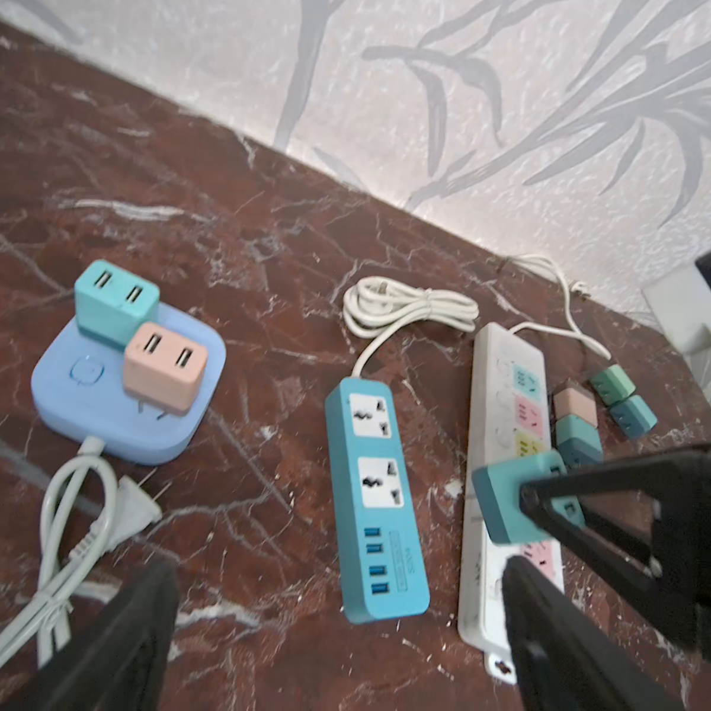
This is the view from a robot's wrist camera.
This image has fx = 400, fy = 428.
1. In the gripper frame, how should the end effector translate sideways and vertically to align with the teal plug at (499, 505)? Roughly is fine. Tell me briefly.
You'd move 0.09m to the right and 0.08m down.
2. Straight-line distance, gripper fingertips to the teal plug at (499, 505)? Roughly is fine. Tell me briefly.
0.16m from the fingertips.
